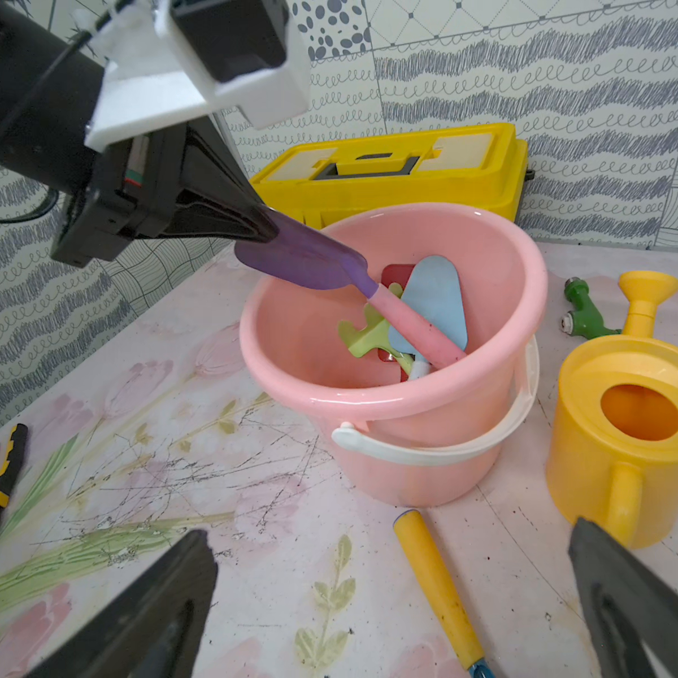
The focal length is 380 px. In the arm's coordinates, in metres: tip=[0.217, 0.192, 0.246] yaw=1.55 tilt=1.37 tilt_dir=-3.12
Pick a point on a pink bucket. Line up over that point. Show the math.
Pink bucket: at (413, 483)
Spot straight below the gripper: below the picture
Error right in the picture ≈ -0.015 m
Error up in the picture ≈ 0.121 m
Picture right, in the arm's axes = (cos(yaw), sin(yaw)) = (cos(1.55), sin(1.55)) = (0.021, 1.000)
Picture up, in the arm's axes = (-sin(yaw), cos(yaw)) = (-1.000, 0.021)
Move = error right · picture right + error up · picture up = -0.015 · (0.021, 1.000) + 0.121 · (-1.000, 0.021) = (-0.121, -0.012) m
New position = tip + move = (0.217, 0.192) + (-0.121, -0.012) = (0.096, 0.180) m
Distance to move = √((-0.121)² + (-0.012)²) = 0.122 m
Already lined up (within 0.02 m)? 0.122 ≥ 0.02, so no
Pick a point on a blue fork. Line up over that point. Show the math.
Blue fork: at (438, 587)
Spot straight below the gripper: below the picture
Error right in the picture ≈ -0.005 m
Error up in the picture ≈ 0.065 m
Picture right, in the arm's axes = (cos(yaw), sin(yaw)) = (cos(1.55), sin(1.55)) = (0.021, 1.000)
Picture up, in the arm's axes = (-sin(yaw), cos(yaw)) = (-1.000, 0.021)
Move = error right · picture right + error up · picture up = -0.005 · (0.021, 1.000) + 0.065 · (-1.000, 0.021) = (-0.065, -0.004) m
New position = tip + move = (0.217, 0.192) + (-0.065, -0.004) = (0.152, 0.188) m
Distance to move = √((-0.065)² + (-0.004)²) = 0.065 m
Already lined up (within 0.02 m)? 0.065 ≥ 0.02, so no
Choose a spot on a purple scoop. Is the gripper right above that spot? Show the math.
Purple scoop: at (302, 260)
Spot straight below the gripper: below the picture
Error right in the picture ≈ -0.068 m
Error up in the picture ≈ 0.199 m
Picture right, in the arm's axes = (cos(yaw), sin(yaw)) = (cos(1.55), sin(1.55)) = (0.021, 1.000)
Picture up, in the arm's axes = (-sin(yaw), cos(yaw)) = (-1.000, 0.021)
Move = error right · picture right + error up · picture up = -0.068 · (0.021, 1.000) + 0.199 · (-1.000, 0.021) = (-0.200, -0.064) m
New position = tip + move = (0.217, 0.192) + (-0.200, -0.064) = (0.017, 0.128) m
Distance to move = √((-0.200)² + (-0.064)²) = 0.210 m
Lined up (within 0.02 m)? 0.210 ≥ 0.02, so no
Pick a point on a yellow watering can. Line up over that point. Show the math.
Yellow watering can: at (590, 463)
Spot straight below the gripper: below the picture
Error right in the picture ≈ 0.104 m
Error up in the picture ≈ 0.099 m
Picture right, in the arm's axes = (cos(yaw), sin(yaw)) = (cos(1.55), sin(1.55)) = (0.021, 1.000)
Picture up, in the arm's axes = (-sin(yaw), cos(yaw)) = (-1.000, 0.021)
Move = error right · picture right + error up · picture up = 0.104 · (0.021, 1.000) + 0.099 · (-1.000, 0.021) = (-0.097, 0.106) m
New position = tip + move = (0.217, 0.192) + (-0.097, 0.106) = (0.120, 0.298) m
Distance to move = √((-0.097)² + 0.106²) = 0.144 m
Already lined up (within 0.02 m)? 0.144 ≥ 0.02, so no
